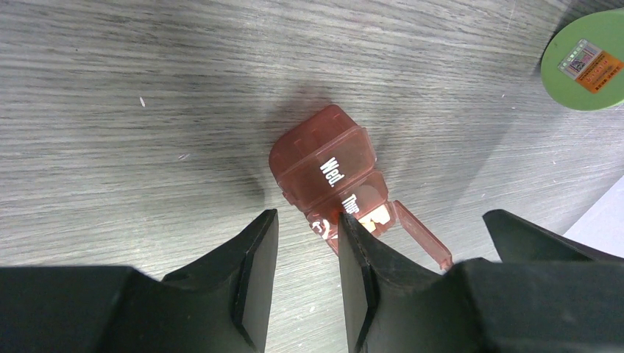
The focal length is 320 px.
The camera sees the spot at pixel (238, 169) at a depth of 5 inches.
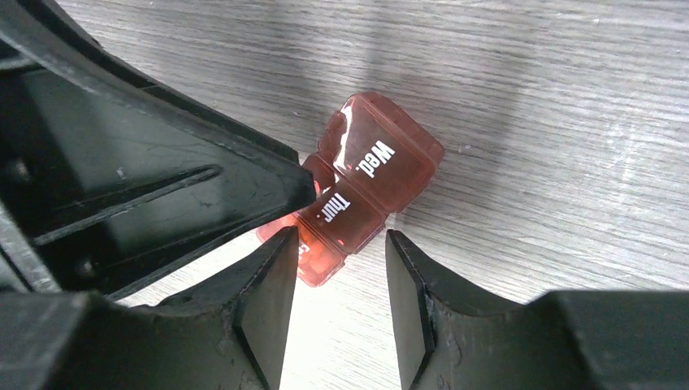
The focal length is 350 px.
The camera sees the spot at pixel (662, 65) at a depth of 4 inches.
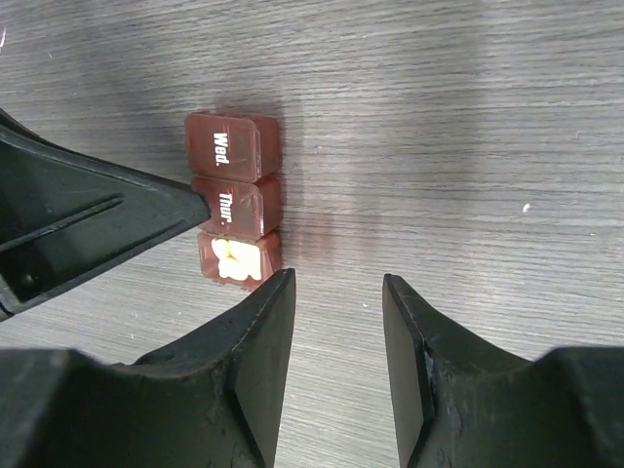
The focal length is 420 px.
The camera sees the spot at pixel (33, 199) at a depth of 7 inches.
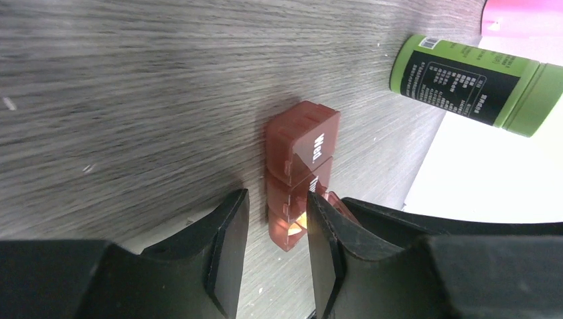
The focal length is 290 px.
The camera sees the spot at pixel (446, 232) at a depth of 6 inches.
